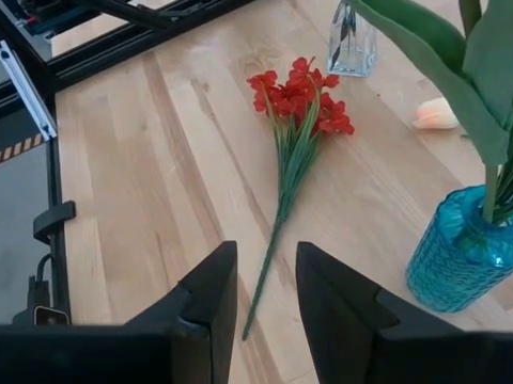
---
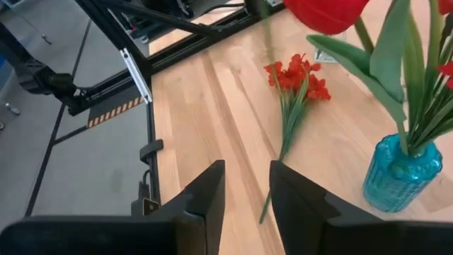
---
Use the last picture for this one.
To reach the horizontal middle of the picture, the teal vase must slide left.
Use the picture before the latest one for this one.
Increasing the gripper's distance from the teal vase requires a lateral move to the left.
